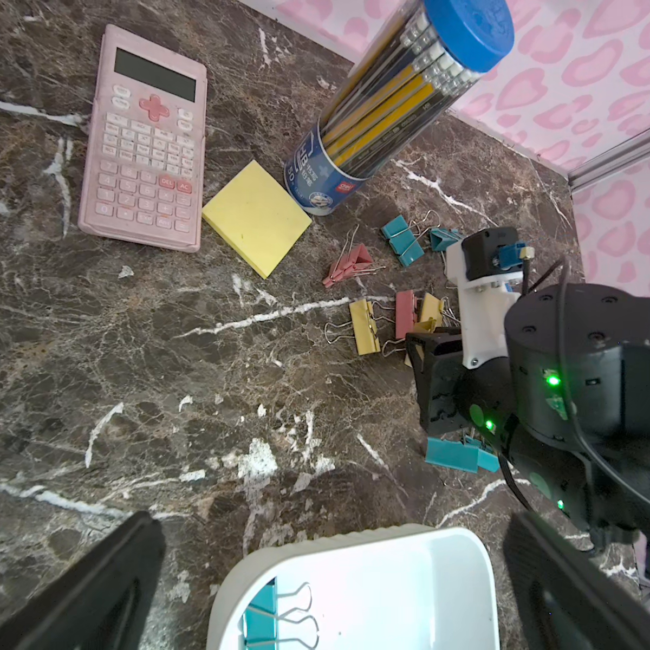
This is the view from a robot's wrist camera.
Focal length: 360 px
**Question:** If a reach ended at the blue-lidded pencil tube @ 441,41 instead of the pink calculator @ 145,156, which way must the arm go to fix it, left or right?
**Answer:** left

**Question:** Measuring distance in pixels from the image's bottom edge, which of the yellow clip @ 362,310 or the pink calculator @ 145,156 is closer?
**Answer:** the yellow clip

**Question:** Which half of a mirrored copy of this photo contains the blue-lidded pencil tube @ 441,41, left or right?
**Answer:** left

**Question:** For someone standing opposite the camera and facing it, is the pink calculator @ 145,156 to their left or right of the yellow clip @ 362,310?
**Answer:** right

